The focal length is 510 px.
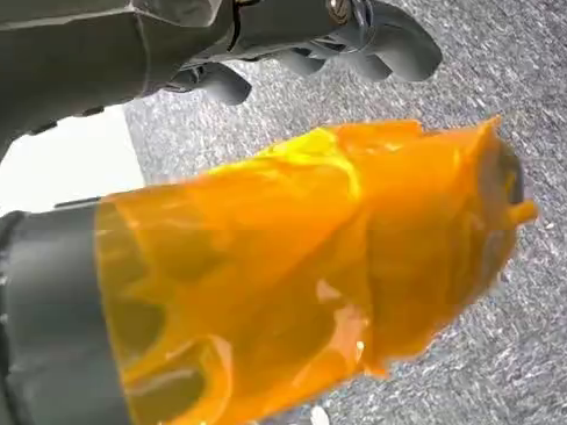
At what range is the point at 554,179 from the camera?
0.516m

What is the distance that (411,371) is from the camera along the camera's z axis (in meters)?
0.653

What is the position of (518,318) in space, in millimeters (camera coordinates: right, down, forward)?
(257, 116, 545)

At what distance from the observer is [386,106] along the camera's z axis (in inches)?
26.89

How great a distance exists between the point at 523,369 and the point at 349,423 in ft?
0.950

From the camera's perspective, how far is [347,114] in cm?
71.3

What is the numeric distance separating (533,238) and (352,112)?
0.301m

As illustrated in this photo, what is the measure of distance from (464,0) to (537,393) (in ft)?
1.504

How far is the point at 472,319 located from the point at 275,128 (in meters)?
0.417

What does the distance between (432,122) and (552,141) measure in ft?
0.491

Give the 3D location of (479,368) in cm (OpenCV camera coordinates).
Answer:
(22.6, 18.0, 58.0)

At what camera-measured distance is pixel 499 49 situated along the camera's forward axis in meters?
0.566

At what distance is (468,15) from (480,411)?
1.537 feet

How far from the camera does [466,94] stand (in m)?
0.596

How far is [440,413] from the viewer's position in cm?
61.9

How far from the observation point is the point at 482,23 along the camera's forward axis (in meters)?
0.582

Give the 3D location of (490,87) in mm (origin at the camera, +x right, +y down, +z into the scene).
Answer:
(241, -145, 574)

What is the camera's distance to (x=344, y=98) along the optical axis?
2.343 feet
